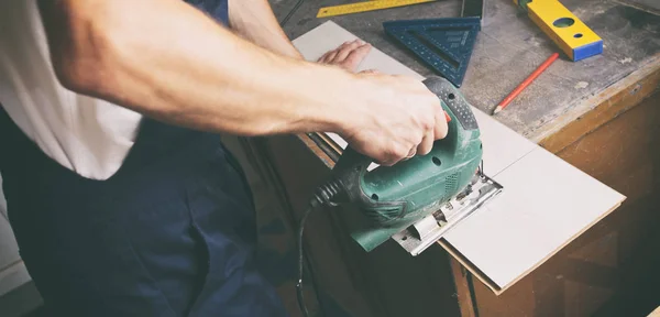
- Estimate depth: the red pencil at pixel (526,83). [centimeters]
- 146.9 cm
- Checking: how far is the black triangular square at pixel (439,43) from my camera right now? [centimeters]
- 160.6 cm
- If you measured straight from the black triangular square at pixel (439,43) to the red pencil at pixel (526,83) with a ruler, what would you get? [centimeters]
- 20.1 cm
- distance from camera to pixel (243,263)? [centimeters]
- 146.8 cm
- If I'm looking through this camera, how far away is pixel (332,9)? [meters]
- 1.859 m
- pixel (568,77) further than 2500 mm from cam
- no
